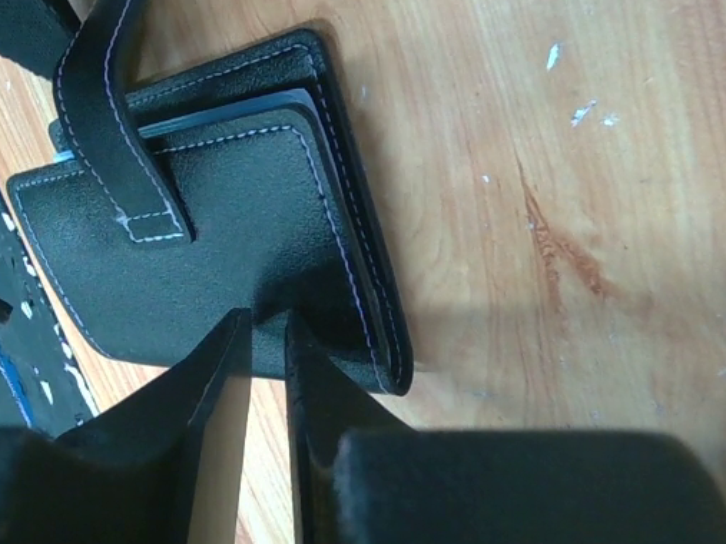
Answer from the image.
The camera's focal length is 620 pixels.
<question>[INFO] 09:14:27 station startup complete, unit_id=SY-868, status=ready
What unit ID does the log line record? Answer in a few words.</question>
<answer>The unit ID is SY-868.</answer>
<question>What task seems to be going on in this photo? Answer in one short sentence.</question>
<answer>A gripper seems to be reaching for a black leather-like holder, perhaps to pick it up.</answer>
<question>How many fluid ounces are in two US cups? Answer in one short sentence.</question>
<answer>Two US cups hold 16 US fluid ounces.</answer>
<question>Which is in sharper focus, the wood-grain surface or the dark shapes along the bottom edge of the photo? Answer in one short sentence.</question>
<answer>The wood-grain surface is in sharper focus.</answer>
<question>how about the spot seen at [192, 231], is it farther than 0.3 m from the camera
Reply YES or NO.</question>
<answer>NO</answer>
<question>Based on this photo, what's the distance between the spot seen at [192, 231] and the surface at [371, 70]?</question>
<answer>~0.056 m</answer>
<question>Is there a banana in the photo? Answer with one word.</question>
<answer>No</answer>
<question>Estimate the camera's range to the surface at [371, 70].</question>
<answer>~0.124 m</answer>
